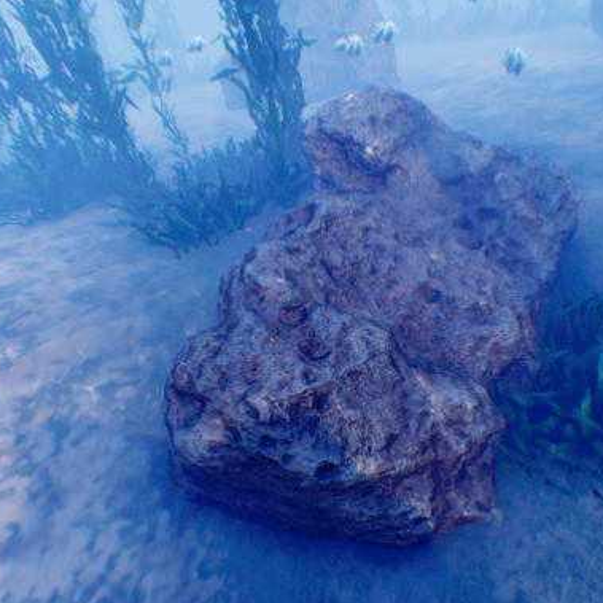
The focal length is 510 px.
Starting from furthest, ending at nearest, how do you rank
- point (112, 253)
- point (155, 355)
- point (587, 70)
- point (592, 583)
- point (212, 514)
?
point (587, 70), point (112, 253), point (155, 355), point (212, 514), point (592, 583)

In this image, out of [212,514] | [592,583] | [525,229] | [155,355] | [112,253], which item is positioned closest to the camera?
[592,583]

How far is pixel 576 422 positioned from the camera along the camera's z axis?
17.3ft

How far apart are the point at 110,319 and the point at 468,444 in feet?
17.8

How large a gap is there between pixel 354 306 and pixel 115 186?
6991mm

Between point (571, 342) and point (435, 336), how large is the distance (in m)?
1.76

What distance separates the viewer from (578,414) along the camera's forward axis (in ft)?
17.1

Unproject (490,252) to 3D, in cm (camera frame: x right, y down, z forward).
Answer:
(242, -61, 632)

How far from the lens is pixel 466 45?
1036 inches

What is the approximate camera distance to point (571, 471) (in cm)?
498

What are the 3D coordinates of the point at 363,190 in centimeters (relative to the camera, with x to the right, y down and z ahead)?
(93, -156, 743)

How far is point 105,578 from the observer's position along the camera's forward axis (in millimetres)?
5316

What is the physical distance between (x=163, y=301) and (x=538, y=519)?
19.2 feet

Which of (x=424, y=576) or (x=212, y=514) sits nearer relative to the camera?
(x=424, y=576)

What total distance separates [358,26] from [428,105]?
5699 mm

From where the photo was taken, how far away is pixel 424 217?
6.97 m

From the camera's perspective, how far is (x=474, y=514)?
4809 millimetres

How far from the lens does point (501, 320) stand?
224 inches

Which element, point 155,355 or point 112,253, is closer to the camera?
point 155,355

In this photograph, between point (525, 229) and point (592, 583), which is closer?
point (592, 583)

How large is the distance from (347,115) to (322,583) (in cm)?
610

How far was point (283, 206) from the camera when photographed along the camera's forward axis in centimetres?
923

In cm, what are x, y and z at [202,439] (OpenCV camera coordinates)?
(-86, 126, 459)
